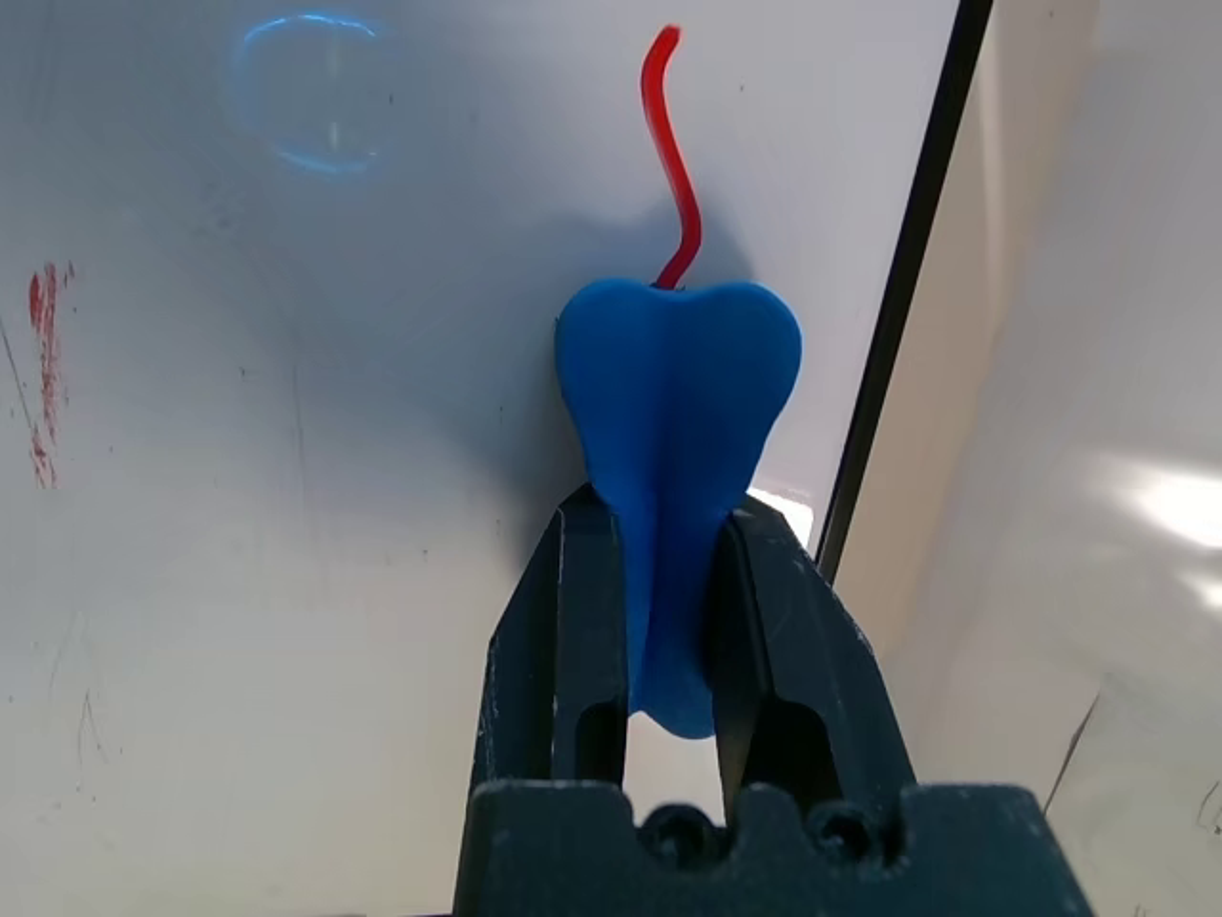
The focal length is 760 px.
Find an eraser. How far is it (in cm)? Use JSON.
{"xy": [678, 402], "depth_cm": 10.6}
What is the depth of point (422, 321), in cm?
11.8
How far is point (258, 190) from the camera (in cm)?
10.6
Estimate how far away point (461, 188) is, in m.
0.112
